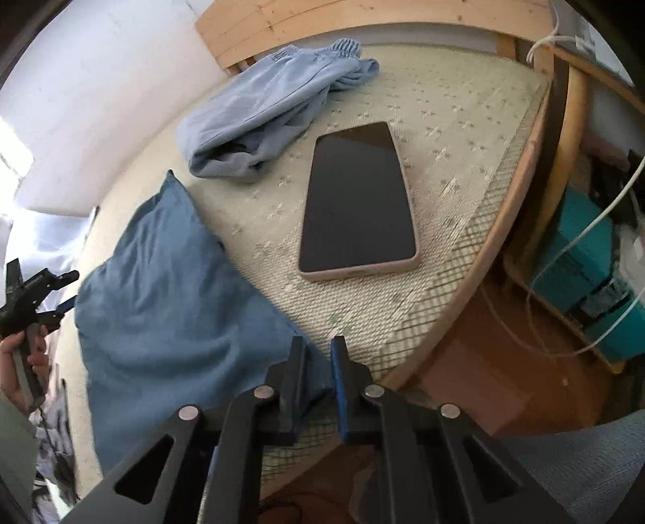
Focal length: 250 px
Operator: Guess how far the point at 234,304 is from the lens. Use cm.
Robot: 15.8 cm
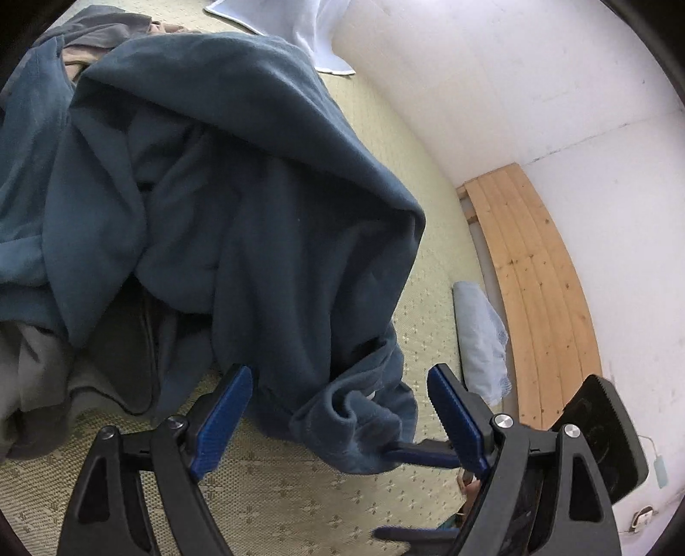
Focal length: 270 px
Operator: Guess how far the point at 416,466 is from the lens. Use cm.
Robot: 31.3 cm
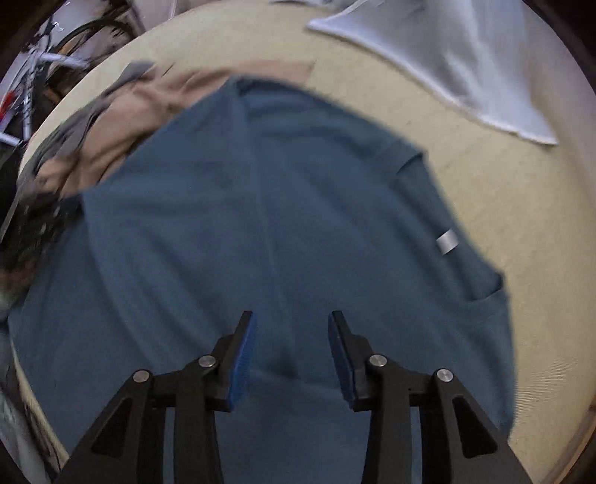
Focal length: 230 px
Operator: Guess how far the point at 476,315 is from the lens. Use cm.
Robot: 14.3 cm
